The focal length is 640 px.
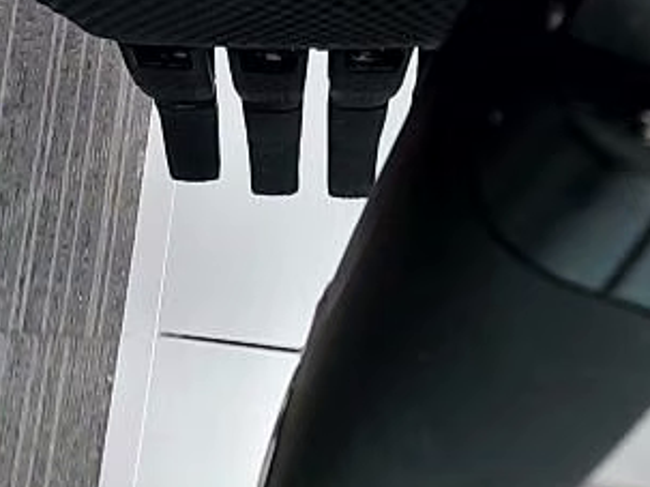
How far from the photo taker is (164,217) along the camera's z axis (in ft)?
1.957

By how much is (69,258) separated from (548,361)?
63.3 centimetres

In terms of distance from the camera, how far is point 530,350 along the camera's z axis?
5.3 cm

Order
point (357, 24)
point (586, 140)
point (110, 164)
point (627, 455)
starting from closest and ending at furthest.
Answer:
1. point (586, 140)
2. point (357, 24)
3. point (627, 455)
4. point (110, 164)

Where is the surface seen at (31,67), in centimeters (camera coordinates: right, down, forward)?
(-28.7, -17.2, 61.6)

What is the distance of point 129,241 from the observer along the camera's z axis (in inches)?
25.89

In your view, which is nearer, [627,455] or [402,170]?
[402,170]

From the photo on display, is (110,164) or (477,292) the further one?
(110,164)

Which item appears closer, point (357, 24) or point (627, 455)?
point (357, 24)

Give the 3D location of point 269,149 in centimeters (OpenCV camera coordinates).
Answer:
(-1.3, -2.2, 14.9)

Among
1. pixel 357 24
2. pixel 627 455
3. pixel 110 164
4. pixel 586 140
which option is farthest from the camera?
pixel 110 164

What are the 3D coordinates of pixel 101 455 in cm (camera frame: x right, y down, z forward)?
(-22.1, 21.0, 62.9)

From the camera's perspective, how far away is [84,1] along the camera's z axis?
0.074 meters

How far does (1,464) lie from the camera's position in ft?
1.882

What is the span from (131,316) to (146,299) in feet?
0.132

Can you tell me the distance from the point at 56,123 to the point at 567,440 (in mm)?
653

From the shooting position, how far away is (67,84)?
0.635 metres

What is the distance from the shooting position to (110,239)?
649 millimetres

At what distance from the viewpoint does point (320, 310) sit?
0.070 meters

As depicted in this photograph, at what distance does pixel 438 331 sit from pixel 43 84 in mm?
657

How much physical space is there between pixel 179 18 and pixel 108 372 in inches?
24.11

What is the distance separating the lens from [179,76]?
119 millimetres
